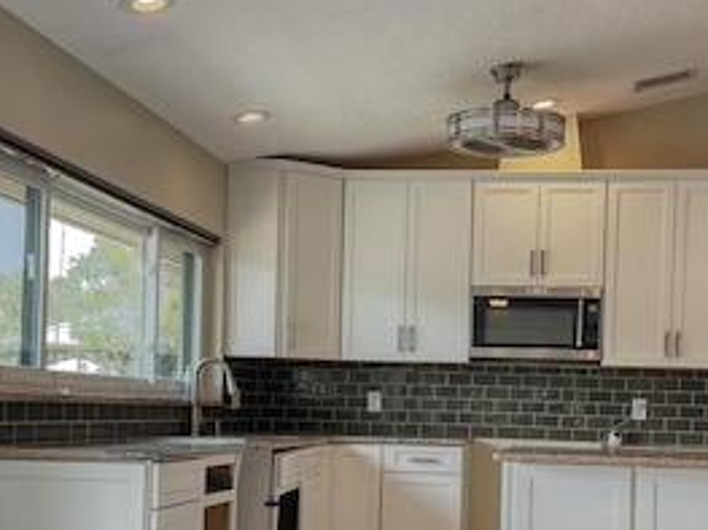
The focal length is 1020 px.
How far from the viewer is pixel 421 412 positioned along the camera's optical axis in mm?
5968

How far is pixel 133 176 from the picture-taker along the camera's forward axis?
4.64 meters

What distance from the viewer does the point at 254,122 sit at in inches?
205

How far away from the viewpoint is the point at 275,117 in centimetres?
515

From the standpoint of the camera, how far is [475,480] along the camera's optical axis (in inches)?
230

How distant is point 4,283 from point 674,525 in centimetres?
258

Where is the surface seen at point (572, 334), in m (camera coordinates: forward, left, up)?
(5.59, -1.22, -0.39)

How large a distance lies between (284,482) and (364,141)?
82.7 inches

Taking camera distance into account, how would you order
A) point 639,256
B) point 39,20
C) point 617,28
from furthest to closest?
point 639,256, point 617,28, point 39,20

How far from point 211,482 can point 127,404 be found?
0.93 meters

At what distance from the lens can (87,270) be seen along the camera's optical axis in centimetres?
444

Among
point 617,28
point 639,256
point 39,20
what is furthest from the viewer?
point 639,256

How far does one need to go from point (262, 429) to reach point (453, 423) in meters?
1.14

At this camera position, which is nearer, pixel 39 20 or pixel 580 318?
pixel 39 20

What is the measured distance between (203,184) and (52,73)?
1.66 m

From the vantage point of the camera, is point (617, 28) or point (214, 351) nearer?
point (617, 28)

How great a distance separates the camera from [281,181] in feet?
19.2

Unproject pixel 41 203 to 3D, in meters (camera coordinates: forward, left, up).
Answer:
(4.02, 1.18, 0.22)

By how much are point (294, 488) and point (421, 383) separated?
1.43m

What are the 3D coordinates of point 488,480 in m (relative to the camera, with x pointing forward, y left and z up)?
(5.83, -0.79, -1.26)

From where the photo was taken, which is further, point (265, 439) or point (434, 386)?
point (434, 386)

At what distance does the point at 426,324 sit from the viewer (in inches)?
227

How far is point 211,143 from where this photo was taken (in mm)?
5514
